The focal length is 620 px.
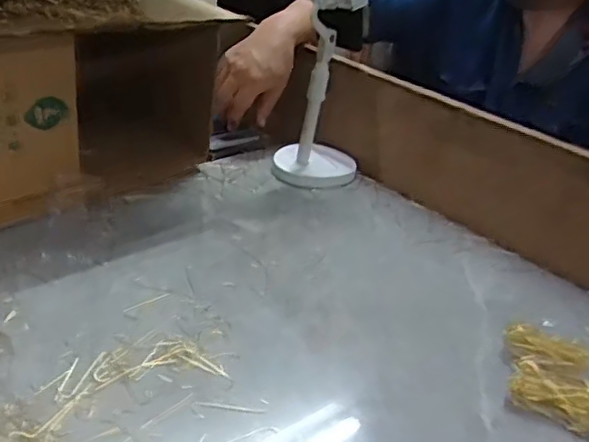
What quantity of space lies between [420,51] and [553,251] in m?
0.702

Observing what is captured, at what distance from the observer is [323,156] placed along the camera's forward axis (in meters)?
0.953

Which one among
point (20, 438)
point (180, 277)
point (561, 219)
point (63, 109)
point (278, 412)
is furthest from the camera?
point (561, 219)

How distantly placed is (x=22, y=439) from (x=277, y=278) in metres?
0.327

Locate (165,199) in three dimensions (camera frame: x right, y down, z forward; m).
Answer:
(-0.170, -0.028, 0.803)

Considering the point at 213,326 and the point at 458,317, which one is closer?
the point at 213,326

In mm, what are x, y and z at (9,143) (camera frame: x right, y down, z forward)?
(-344, -94, 714)

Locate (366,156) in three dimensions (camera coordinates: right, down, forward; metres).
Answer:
(0.115, -0.106, 1.060)

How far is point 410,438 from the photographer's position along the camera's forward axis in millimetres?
512

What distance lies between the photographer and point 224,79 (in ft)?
3.136

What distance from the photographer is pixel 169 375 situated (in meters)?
0.519

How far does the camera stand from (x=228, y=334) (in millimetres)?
588

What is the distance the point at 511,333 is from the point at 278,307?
0.226 m

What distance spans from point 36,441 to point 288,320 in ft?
0.891

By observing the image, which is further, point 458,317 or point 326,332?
point 458,317

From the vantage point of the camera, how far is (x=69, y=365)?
510 mm

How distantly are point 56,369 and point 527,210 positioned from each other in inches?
25.22

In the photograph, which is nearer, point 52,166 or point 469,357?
point 469,357

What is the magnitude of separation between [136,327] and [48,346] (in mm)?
83

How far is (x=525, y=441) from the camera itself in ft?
1.758

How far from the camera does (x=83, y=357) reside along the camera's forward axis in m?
0.521

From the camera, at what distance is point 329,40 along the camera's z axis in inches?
33.90

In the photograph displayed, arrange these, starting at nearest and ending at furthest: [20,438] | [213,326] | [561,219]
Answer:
1. [20,438]
2. [213,326]
3. [561,219]
